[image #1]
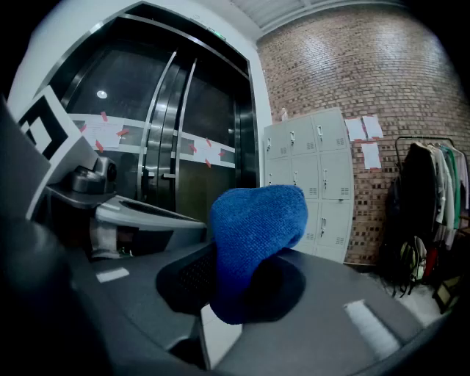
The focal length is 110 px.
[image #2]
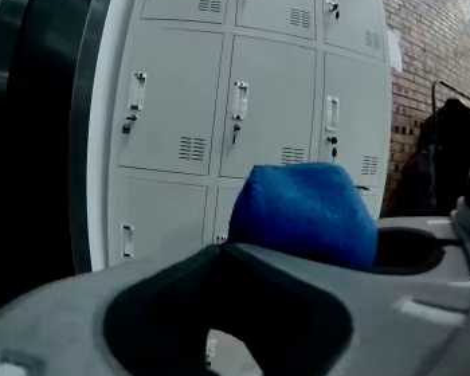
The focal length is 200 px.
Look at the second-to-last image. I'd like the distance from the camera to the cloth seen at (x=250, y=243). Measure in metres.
About 0.063 meters.
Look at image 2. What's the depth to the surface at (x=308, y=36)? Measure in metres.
Roughly 0.489 meters.
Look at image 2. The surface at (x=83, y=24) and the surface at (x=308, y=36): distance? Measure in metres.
Around 0.607 meters.
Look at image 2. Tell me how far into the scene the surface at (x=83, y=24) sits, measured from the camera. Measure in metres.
Estimated at 0.280 meters.
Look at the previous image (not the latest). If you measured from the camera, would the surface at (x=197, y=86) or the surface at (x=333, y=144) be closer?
Should be the surface at (x=333, y=144).
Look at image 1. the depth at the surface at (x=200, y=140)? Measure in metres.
I'd estimate 0.996 meters.
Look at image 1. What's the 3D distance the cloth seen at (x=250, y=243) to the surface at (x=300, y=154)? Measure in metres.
Roughly 1.208 meters in a straight line.
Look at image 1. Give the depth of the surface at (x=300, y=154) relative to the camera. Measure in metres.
It's 1.014 meters away.
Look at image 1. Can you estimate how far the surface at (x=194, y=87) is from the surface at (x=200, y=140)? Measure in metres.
approx 0.629 meters
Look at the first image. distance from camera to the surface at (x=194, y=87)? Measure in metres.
Roughly 0.911 meters from the viewpoint.
